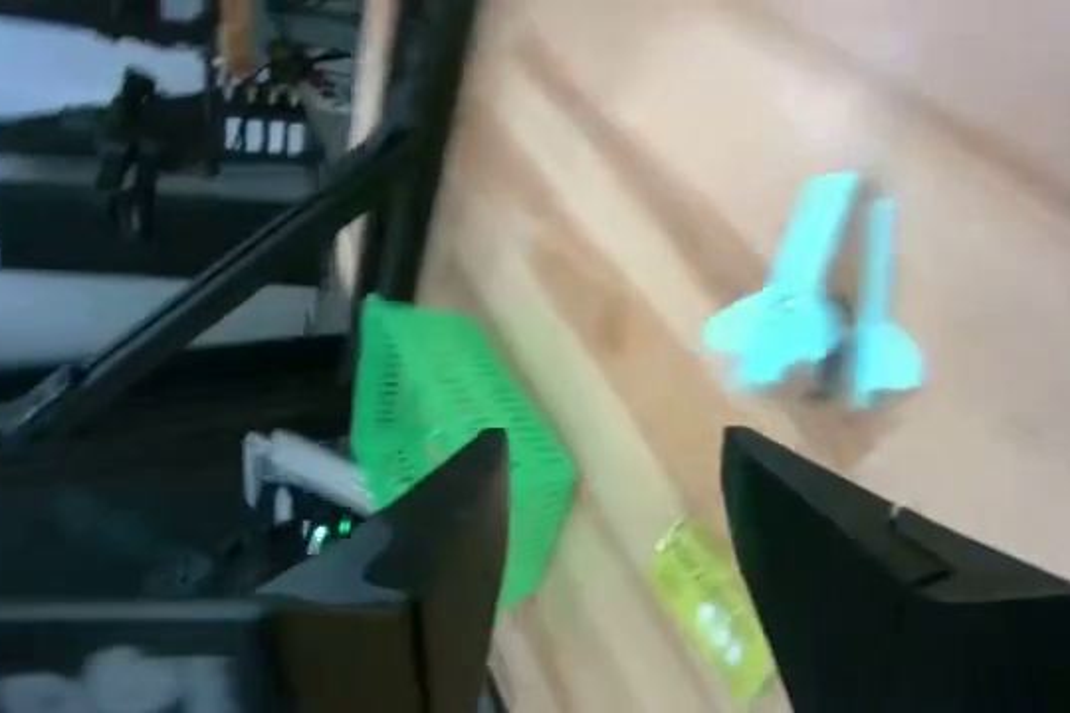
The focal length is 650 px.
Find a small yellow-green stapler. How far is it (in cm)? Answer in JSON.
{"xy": [702, 595], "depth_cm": 20.8}
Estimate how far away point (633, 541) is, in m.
0.26
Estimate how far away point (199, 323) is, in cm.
38.8
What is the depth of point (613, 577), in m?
0.28
